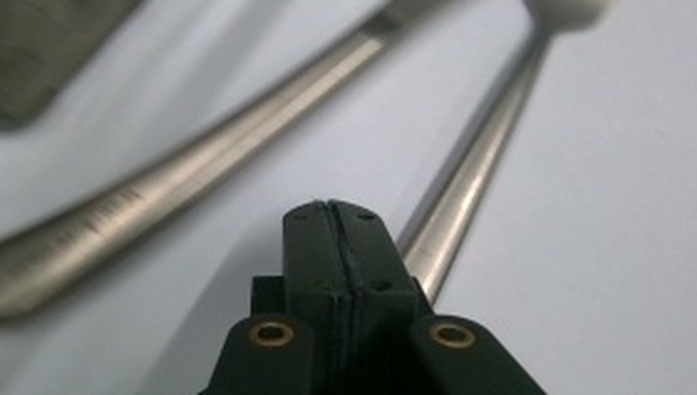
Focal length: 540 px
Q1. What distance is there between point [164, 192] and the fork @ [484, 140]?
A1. About 7.6 cm

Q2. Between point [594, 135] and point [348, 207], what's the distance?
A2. About 7.7 cm

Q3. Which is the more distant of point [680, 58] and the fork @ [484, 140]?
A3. Point [680, 58]

